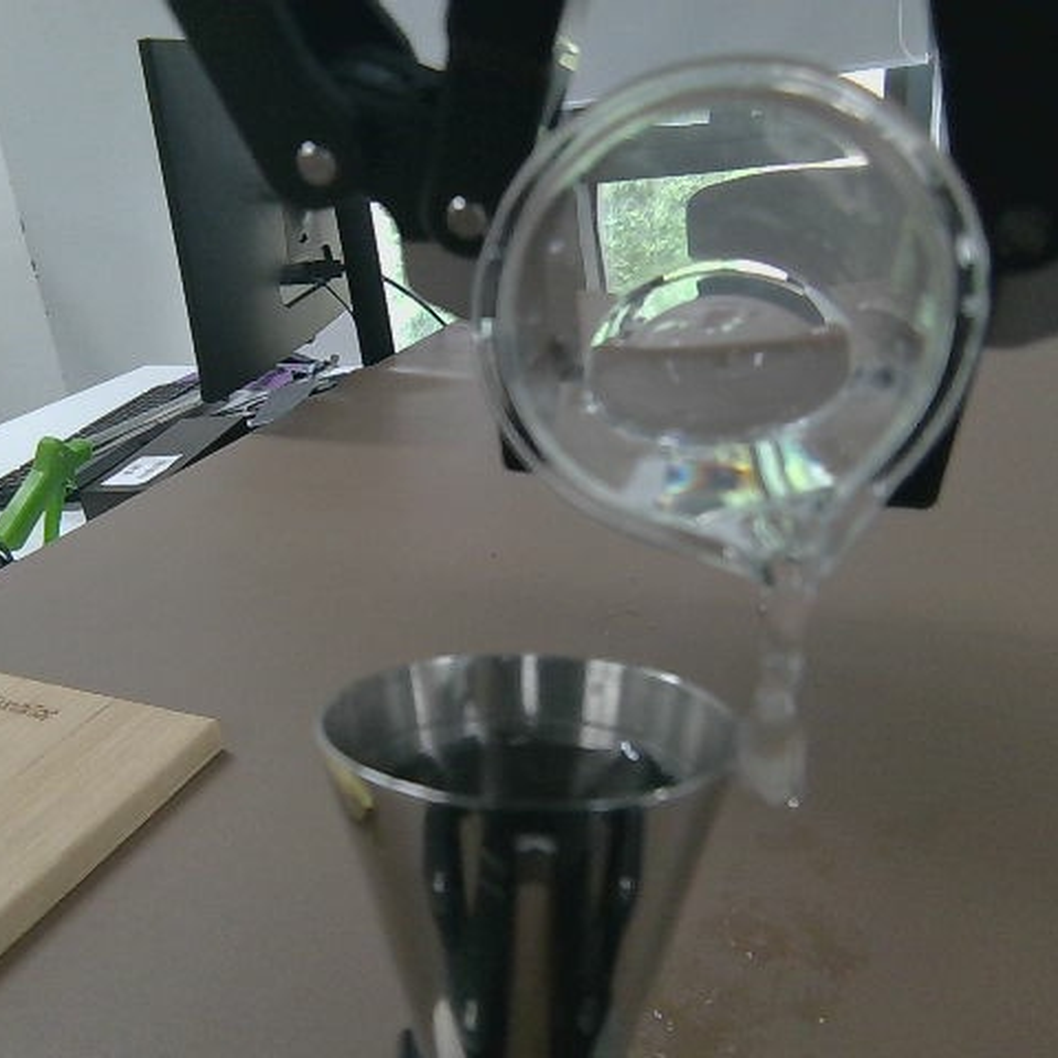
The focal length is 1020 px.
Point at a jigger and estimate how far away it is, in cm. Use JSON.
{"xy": [611, 754], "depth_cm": 13.1}
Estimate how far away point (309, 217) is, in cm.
118.2
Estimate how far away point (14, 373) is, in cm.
241.3
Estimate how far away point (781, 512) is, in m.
0.136
